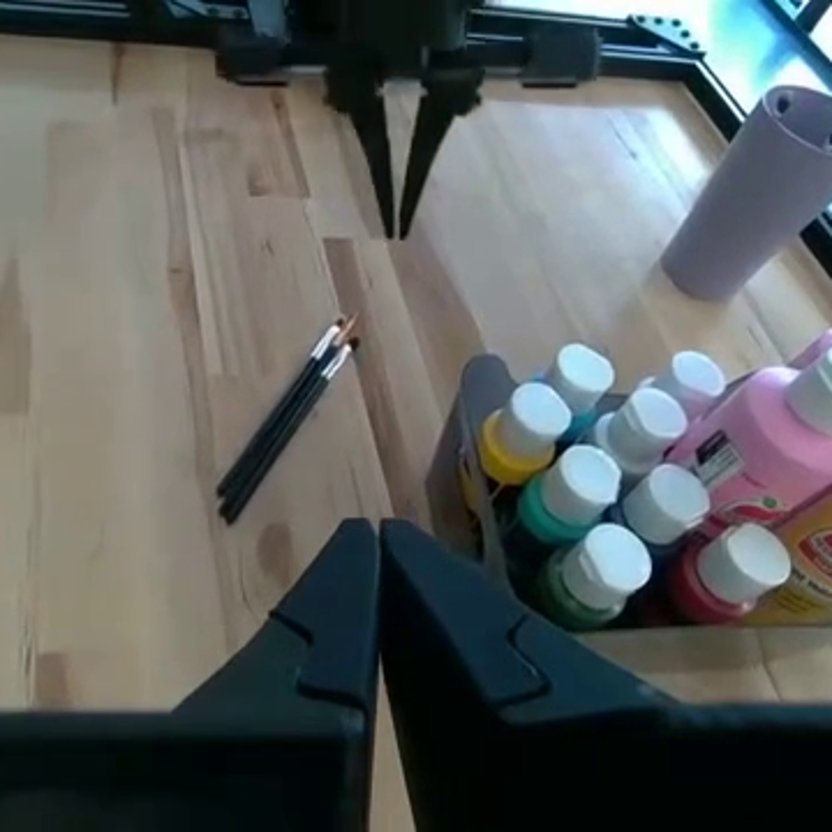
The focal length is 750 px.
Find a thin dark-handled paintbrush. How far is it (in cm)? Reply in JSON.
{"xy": [246, 486], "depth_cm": 38.1}
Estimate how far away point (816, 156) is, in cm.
43.1
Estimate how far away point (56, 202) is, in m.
0.476
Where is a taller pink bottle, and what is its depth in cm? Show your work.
Location: (770, 449)
Endpoints: (747, 378), (822, 491)
Apparent size = sqrt((822 - 747)^2 + (491 - 378)^2) = 136 px
True size: about 5.1 cm
Distance = focal length * true size / apparent size = 750 * 5.1 / 136 = 28.1 cm
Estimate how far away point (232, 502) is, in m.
0.375
